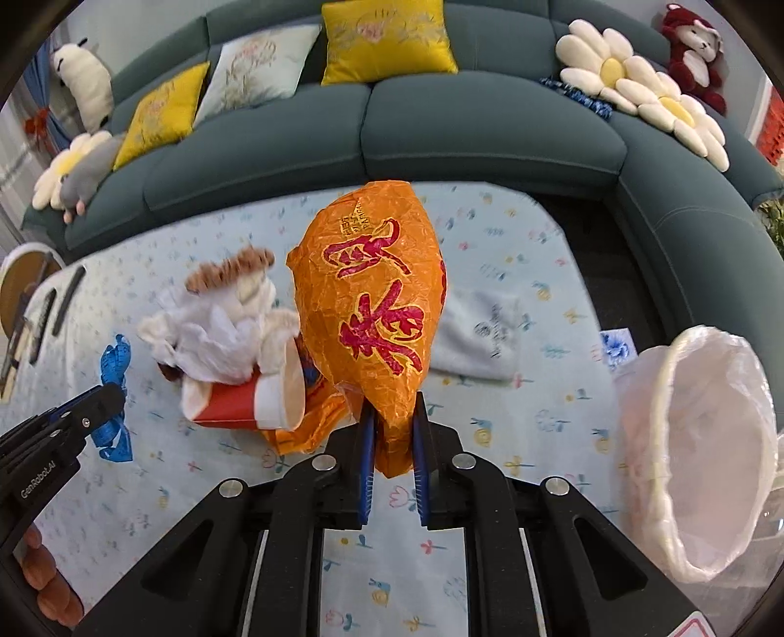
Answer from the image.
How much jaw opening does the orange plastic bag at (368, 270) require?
The physical width of the orange plastic bag at (368, 270) comes out to 5.9 centimetres.
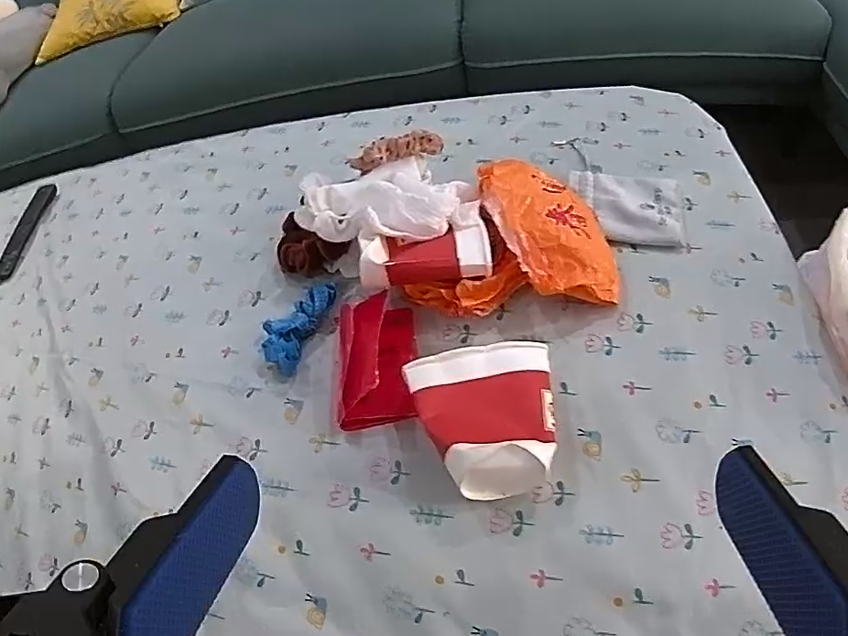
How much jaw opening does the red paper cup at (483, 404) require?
The physical width of the red paper cup at (483, 404) comes out to 7.2 centimetres.
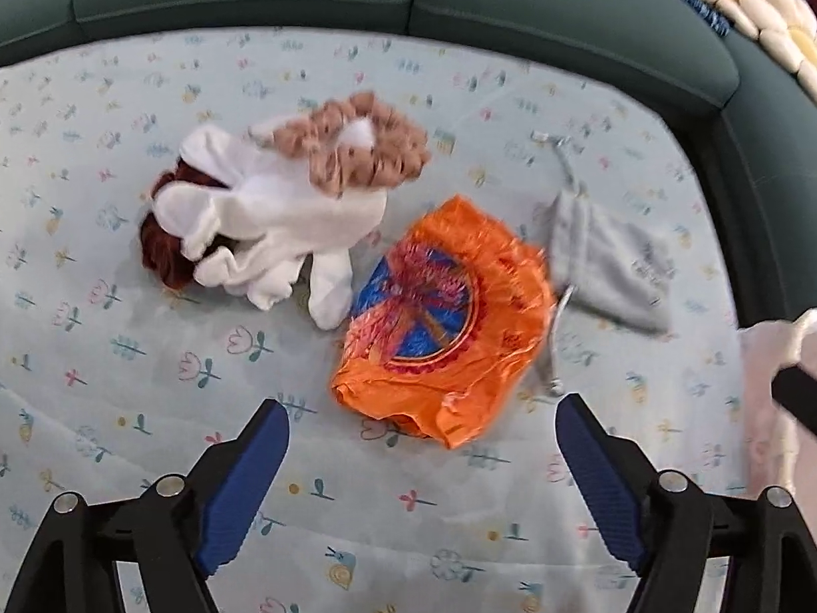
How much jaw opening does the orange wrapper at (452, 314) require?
The physical width of the orange wrapper at (452, 314) comes out to 8.8 centimetres.
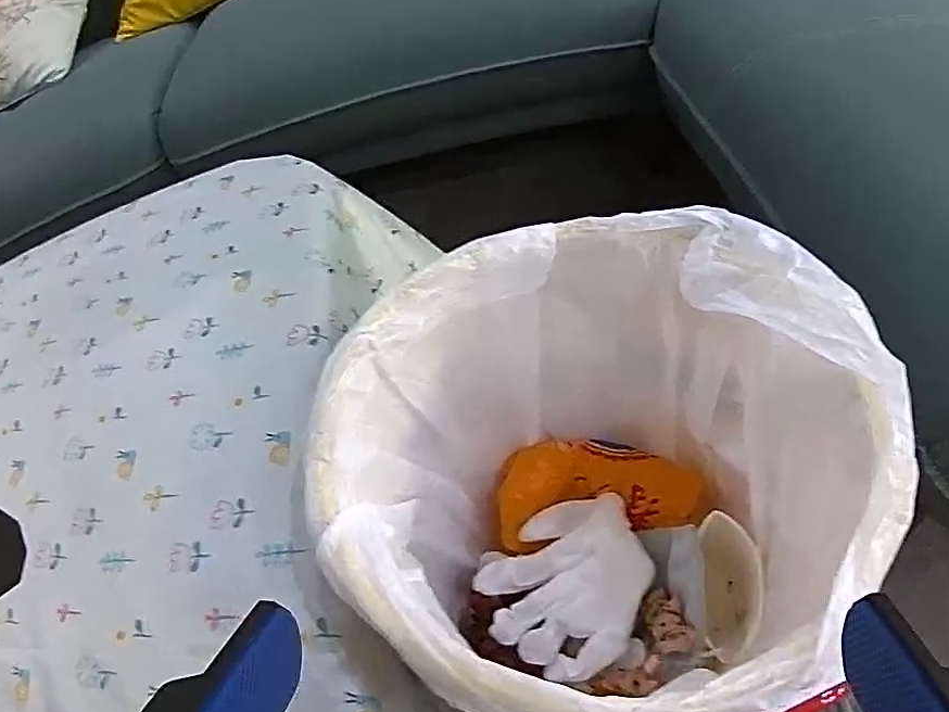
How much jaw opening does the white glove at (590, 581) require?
The physical width of the white glove at (590, 581) comes out to 10.5 centimetres.
